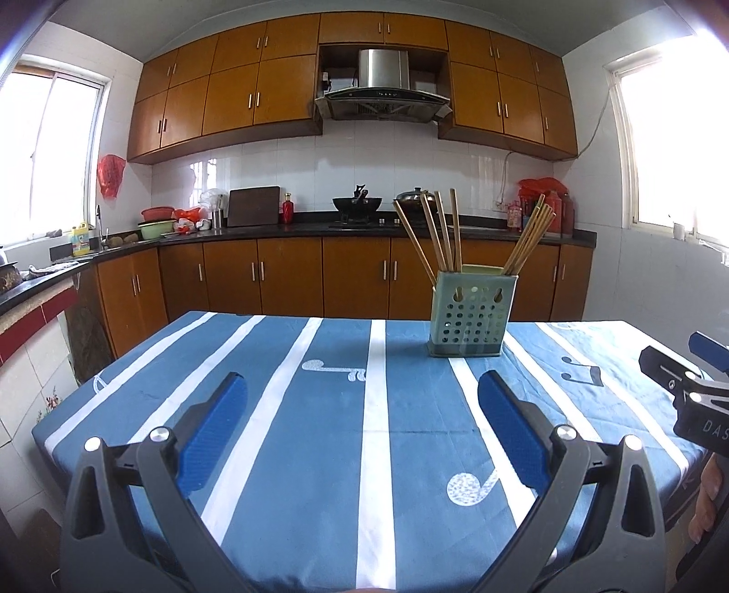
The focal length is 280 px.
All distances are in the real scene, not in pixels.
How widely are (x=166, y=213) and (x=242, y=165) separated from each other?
0.708m

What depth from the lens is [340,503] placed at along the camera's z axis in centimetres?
18.6

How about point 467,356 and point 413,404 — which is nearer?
point 413,404

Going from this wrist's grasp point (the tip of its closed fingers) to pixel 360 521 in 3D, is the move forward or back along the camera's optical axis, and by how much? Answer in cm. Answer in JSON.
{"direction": "forward", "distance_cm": 3.8}

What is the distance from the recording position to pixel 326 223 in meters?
1.809

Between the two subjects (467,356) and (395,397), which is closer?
(395,397)

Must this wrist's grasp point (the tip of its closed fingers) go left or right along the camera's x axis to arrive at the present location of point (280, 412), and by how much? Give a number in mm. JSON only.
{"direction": "left", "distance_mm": 97}

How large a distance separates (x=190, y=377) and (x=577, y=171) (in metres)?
2.528

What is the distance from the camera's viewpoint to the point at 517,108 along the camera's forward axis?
1415mm

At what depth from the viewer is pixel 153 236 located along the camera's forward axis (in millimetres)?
1657

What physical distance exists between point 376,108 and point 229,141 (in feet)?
3.584

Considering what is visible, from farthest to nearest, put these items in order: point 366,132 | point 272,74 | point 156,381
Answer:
point 366,132 > point 272,74 > point 156,381

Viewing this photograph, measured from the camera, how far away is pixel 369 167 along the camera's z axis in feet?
6.185

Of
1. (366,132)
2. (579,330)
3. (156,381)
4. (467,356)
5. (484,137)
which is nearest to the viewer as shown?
(156,381)

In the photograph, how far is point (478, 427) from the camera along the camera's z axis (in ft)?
0.896

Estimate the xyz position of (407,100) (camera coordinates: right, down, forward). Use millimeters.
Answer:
(263, -1193, 1371)

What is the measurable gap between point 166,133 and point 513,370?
2.364m

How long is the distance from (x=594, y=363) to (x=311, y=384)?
49.2cm

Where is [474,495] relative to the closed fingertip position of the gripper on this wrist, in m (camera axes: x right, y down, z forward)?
(0.097, 0.137, 0.056)

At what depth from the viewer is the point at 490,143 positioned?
5.711ft

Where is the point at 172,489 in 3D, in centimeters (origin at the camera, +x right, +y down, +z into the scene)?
(-4.7, 4.7, 4.4)

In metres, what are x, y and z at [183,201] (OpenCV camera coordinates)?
(-1.524, -0.816, 1.908)

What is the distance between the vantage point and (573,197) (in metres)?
1.665

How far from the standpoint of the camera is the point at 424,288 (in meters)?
1.574

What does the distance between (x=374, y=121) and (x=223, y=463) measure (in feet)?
7.096

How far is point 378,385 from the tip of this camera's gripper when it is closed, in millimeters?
245

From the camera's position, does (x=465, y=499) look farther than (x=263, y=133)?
No
